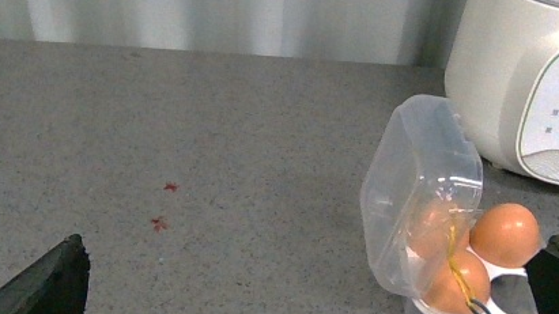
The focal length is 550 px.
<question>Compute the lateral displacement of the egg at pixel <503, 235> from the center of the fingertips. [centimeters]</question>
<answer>Close to 15.1 cm to the right.</answer>
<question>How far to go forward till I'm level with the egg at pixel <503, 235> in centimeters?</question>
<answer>The egg at pixel <503, 235> is 19.8 cm ahead.</answer>
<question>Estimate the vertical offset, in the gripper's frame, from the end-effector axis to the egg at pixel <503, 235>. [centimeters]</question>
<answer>Move 16.1 cm down.</answer>
